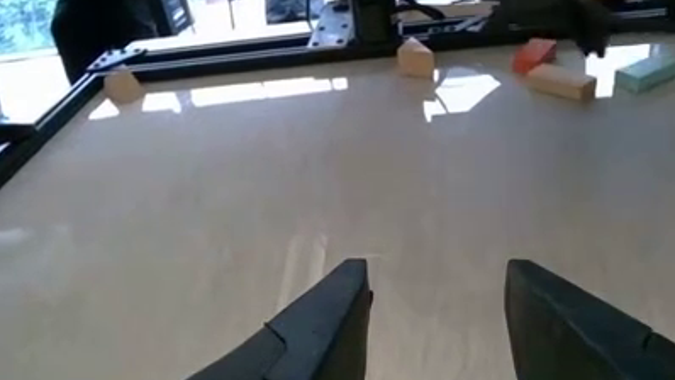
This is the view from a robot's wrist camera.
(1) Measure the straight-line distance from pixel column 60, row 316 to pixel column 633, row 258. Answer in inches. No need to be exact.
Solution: The distance is about 15 in.
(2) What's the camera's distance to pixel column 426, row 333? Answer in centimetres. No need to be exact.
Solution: 33 cm from the camera.
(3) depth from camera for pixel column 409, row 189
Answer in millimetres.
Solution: I'd estimate 444 mm.
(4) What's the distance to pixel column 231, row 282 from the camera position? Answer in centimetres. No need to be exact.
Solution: Pixel column 231, row 282 sits about 39 cm away.
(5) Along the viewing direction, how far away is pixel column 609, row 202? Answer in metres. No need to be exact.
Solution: About 0.39 m.
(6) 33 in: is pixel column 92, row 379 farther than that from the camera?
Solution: no
